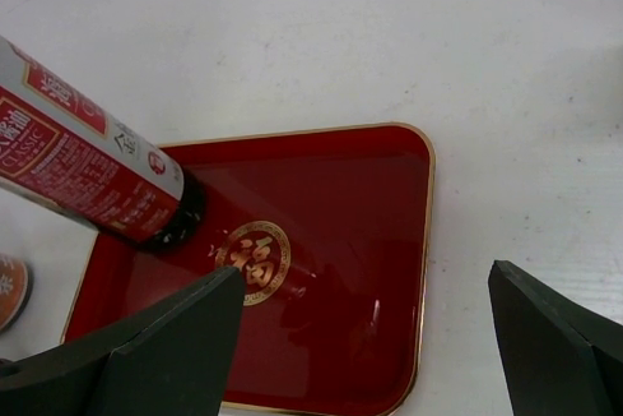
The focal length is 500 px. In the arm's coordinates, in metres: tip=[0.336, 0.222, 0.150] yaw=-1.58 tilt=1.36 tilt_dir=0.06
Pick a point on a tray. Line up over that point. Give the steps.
Tray: at (319, 215)
Going straight down, the gripper lands at: (456, 354)
Error right in the image: about -0.078 m
Error up in the image: about 0.089 m
Image right, in the arm's axes = (cos(yaw), sin(yaw)) = (cos(-1.58), sin(-1.58)) = (-0.009, -1.000)
Image up, in the arm's axes = (-sin(yaw), cos(yaw)) = (1.000, -0.009)
Move = error right * image right + error up * image up = -0.078 * (-0.009, -1.000) + 0.089 * (1.000, -0.009) = (0.090, 0.077) m
New position = tip + move = (0.336, 0.222) + (0.090, 0.077) = (0.426, 0.299) m
Length of the move = sqrt(0.090^2 + 0.077^2) = 0.118 m
Lined up before the move (within 0.02 m)? 0.118 >= 0.02, so no
